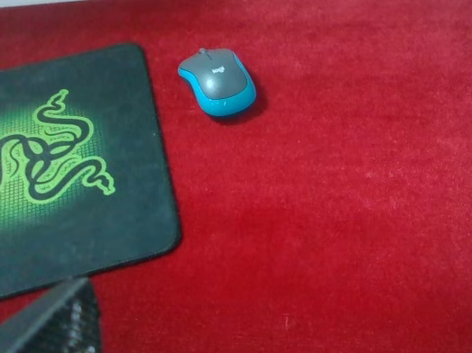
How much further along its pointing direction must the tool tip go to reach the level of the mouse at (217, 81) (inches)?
The mouse at (217, 81) is 13.7in ahead.

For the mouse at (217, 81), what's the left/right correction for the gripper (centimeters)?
Just about 5.2cm left.

